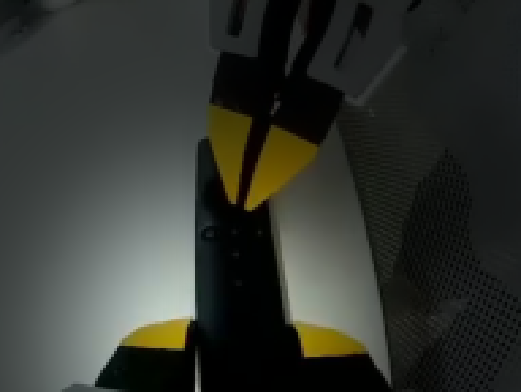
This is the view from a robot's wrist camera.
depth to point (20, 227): 149 millimetres.
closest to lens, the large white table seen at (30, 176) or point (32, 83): The large white table seen at (30, 176).
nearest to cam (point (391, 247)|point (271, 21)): Point (271, 21).
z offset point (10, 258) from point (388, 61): 42 millimetres.
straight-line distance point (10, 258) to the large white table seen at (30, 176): 66 millimetres.
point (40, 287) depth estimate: 130 millimetres.
